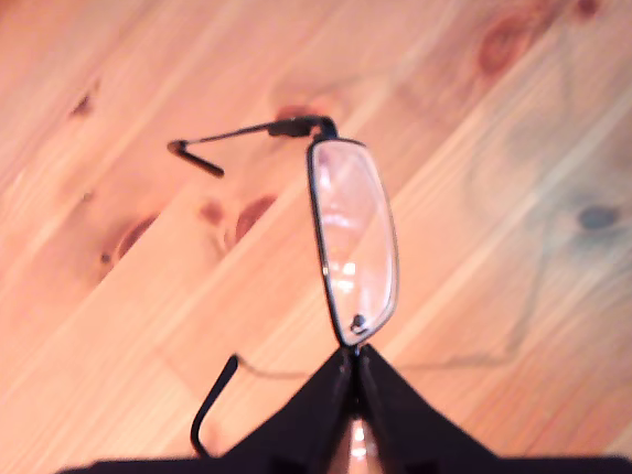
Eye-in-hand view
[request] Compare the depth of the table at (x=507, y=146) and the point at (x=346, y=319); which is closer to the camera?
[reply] The point at (x=346, y=319) is in front.
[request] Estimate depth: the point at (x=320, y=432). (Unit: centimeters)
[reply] The camera is 8.6 cm from the point at (x=320, y=432).
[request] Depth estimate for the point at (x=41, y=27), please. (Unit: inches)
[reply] Estimated at 13.3 in.
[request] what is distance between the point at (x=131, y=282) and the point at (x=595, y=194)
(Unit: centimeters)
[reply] Just about 24.0 cm.
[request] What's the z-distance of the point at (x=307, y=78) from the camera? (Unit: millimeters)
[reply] Maybe 272 mm.
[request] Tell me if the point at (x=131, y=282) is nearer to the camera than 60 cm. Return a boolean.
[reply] True
